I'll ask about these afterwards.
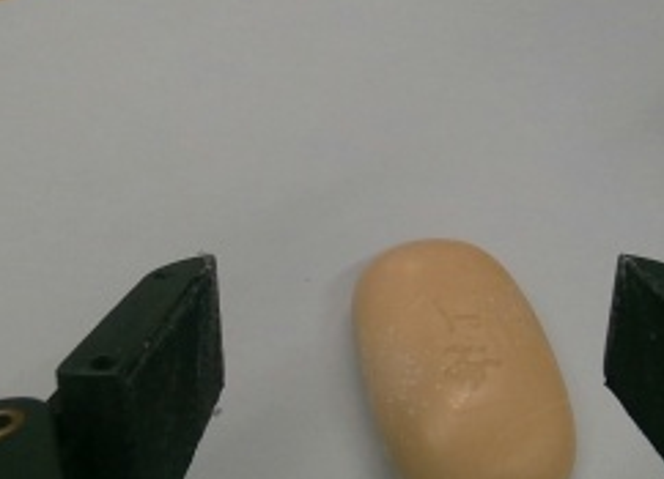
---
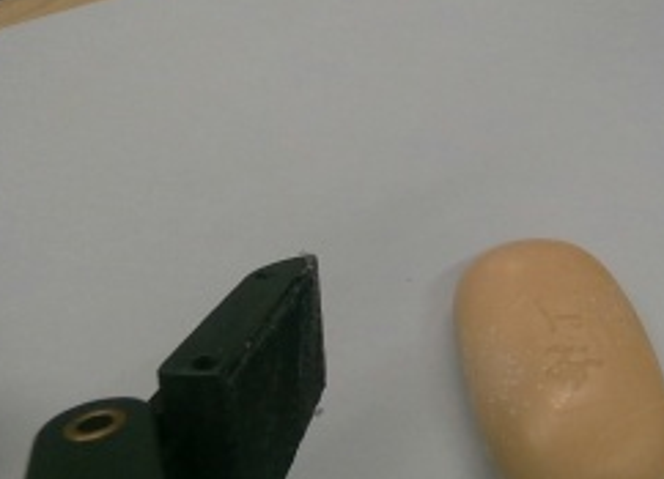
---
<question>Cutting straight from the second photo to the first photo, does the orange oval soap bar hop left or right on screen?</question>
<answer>left</answer>
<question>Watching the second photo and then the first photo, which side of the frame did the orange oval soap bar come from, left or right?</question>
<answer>right</answer>
